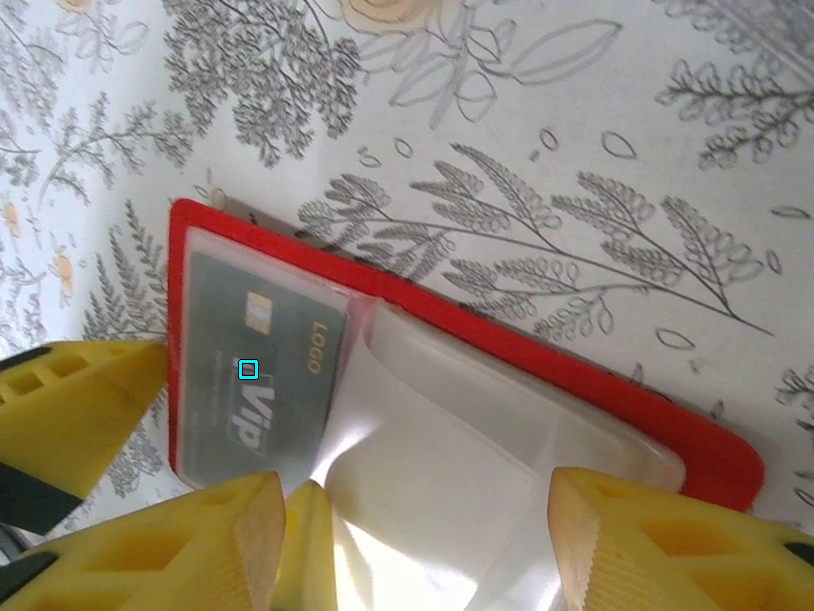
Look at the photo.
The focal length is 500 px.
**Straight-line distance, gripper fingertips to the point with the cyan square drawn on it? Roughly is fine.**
Right now, the point with the cyan square drawn on it is 0.07m from the gripper tips.

